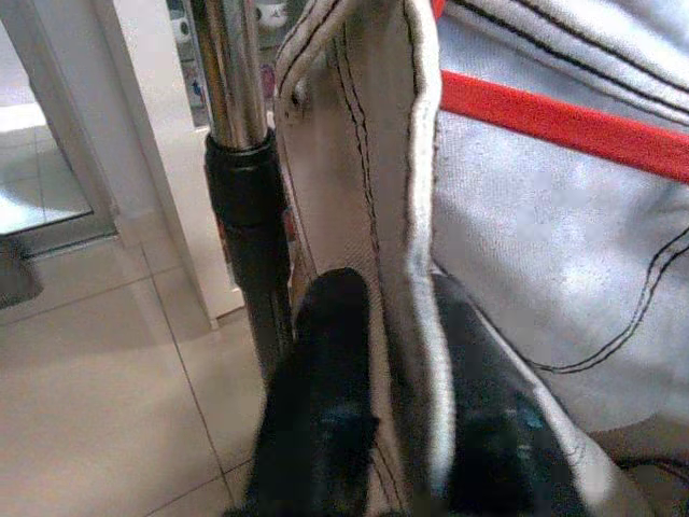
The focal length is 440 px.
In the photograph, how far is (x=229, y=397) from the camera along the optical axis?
0.88 meters

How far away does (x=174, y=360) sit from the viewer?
92.7cm

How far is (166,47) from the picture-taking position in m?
0.56

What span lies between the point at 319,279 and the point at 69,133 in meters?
1.07

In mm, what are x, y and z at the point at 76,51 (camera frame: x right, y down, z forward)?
(-518, -400, 813)

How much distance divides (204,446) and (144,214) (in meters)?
0.58

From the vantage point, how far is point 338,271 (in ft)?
0.28

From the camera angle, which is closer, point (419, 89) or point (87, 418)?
point (419, 89)

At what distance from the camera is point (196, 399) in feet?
2.88

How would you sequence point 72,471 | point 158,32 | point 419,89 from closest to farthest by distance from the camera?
point 419,89, point 158,32, point 72,471

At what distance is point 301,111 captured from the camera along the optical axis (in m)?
0.12

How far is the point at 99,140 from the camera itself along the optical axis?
3.006ft

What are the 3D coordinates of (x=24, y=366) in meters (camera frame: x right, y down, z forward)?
(-0.678, 0.217, 0.896)

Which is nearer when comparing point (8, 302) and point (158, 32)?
point (158, 32)

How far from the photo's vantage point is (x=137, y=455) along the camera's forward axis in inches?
32.04

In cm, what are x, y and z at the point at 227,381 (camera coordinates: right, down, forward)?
(-25.5, 24.9, 90.4)

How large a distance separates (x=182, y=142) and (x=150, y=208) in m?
0.49

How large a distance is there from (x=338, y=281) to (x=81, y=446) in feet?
3.14

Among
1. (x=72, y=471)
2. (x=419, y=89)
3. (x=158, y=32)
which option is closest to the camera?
(x=419, y=89)

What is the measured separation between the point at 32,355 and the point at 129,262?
0.986ft

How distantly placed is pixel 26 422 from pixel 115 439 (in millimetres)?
180

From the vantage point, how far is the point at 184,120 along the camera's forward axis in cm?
62.8

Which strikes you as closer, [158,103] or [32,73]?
[158,103]
